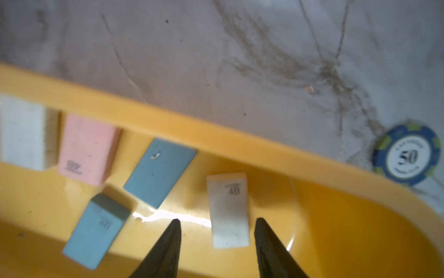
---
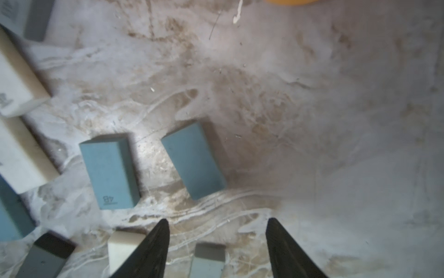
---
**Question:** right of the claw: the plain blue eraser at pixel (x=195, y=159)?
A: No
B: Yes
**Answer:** A

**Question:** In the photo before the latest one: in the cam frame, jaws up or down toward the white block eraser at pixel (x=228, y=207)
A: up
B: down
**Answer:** A

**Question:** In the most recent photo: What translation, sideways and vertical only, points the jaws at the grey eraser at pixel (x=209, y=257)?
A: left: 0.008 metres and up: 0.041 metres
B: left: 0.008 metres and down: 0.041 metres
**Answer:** B

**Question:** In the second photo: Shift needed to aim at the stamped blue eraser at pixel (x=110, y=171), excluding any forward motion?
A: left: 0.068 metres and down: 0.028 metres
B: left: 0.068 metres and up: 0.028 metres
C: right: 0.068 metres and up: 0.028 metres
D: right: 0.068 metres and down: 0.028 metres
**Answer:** B

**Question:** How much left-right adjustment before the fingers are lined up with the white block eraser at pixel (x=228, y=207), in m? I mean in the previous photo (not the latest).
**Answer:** right: 0.005 metres

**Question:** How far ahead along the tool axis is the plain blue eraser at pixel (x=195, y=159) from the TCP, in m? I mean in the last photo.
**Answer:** 0.016 metres

